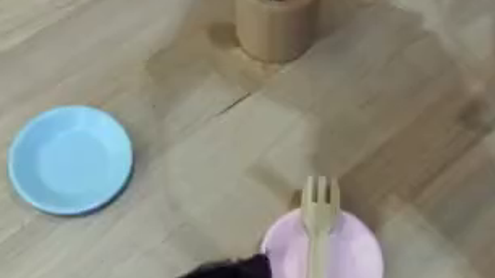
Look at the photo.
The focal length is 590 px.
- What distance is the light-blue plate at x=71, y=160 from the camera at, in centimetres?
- Relative to the camera, the light-blue plate at x=71, y=160 sits at a depth of 39.3 cm.
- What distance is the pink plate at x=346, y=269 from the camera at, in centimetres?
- Relative to the camera, the pink plate at x=346, y=269 sits at a depth of 37.9 cm.
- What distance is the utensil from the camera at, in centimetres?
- Relative to the camera, the utensil sits at a depth of 37.6 cm.
